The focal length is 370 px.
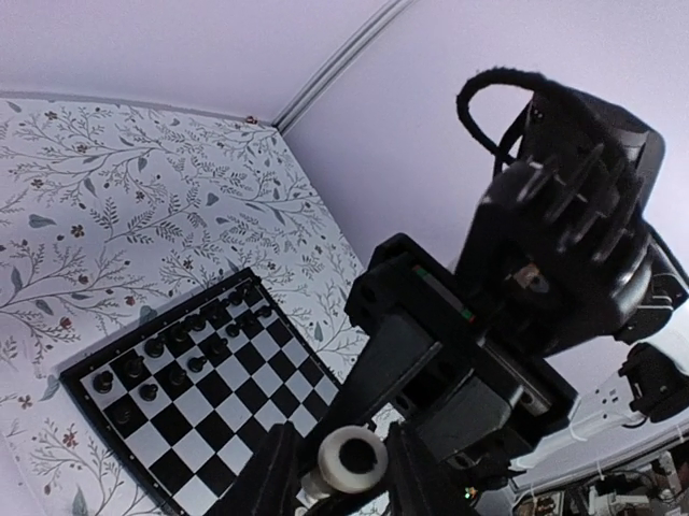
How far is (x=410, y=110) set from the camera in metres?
0.68

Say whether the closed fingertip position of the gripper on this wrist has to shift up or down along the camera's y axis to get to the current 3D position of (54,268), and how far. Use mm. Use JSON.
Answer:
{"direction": "up", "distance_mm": 36}

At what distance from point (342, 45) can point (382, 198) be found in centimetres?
34.5

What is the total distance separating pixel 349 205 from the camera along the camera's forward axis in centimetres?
77.5

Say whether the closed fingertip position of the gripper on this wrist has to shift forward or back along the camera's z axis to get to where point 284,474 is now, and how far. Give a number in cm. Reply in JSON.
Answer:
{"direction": "back", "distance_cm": 1.8}

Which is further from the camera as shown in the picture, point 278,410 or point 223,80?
point 223,80

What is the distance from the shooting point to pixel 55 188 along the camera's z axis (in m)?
0.33

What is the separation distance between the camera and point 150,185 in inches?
17.45

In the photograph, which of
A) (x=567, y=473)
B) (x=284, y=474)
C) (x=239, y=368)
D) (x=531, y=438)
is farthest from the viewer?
(x=567, y=473)

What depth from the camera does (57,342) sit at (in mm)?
260

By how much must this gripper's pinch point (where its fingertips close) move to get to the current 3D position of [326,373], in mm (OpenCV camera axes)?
(-20, 107, 371)

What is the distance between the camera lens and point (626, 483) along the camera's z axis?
66.8cm

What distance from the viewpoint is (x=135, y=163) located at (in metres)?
0.44

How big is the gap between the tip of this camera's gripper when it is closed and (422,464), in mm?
29

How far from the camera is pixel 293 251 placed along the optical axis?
0.59 m

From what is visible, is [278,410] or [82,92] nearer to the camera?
[278,410]

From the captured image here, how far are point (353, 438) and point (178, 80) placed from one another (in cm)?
63.7

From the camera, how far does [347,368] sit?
0.52m

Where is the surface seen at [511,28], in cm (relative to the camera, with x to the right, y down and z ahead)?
(31.7, -41.8, 54.6)

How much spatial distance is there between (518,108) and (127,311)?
66.6 cm

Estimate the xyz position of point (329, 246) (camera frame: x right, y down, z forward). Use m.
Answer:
(-0.021, -0.011, 0.670)

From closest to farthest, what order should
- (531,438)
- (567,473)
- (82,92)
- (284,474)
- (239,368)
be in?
1. (284,474)
2. (531,438)
3. (239,368)
4. (82,92)
5. (567,473)

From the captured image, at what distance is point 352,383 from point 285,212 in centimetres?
54.2

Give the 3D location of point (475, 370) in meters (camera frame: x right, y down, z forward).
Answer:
(0.043, 0.038, 0.110)

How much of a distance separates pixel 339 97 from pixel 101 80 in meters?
0.49

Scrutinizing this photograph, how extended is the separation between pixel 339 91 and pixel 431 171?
27.8 centimetres

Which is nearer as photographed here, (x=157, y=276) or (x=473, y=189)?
(x=157, y=276)
